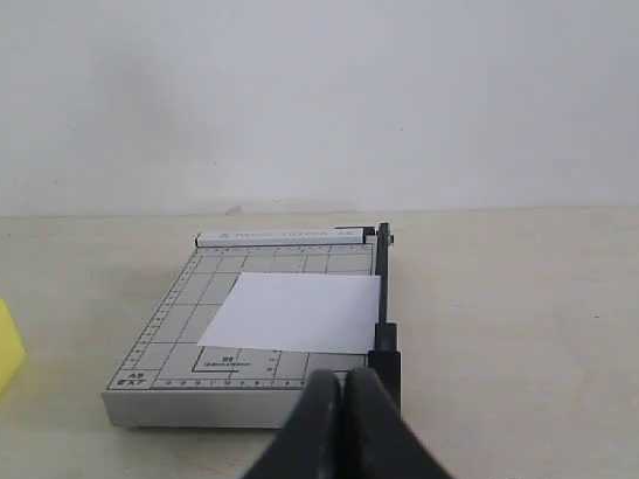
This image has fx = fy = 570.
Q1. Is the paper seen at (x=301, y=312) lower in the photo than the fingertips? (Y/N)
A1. N

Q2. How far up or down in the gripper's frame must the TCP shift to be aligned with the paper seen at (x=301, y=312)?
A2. down 5.0 inches

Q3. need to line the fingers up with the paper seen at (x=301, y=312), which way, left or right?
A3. left

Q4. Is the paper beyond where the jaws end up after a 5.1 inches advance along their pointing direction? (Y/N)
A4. Y

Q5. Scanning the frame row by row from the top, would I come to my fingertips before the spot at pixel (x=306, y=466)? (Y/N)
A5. Y

